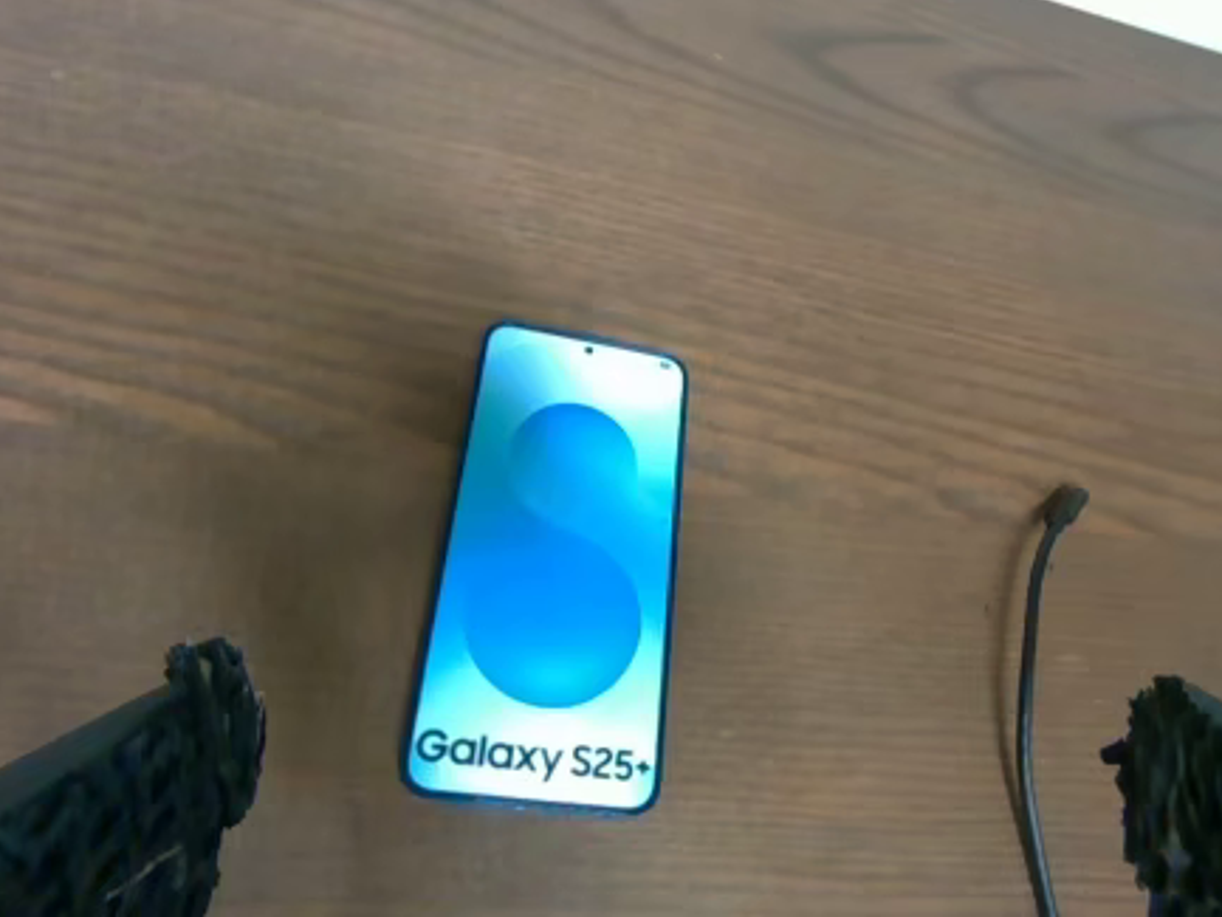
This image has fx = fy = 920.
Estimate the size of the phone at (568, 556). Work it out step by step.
Actual size ~ 15.5 cm
Edges: (525, 803), (607, 342)
Size in the image = sqrt((607 - 525)**2 + (803 - 342)**2) = 468 px
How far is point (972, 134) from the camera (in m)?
0.474
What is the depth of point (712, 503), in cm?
32.8
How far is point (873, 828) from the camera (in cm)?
29.3
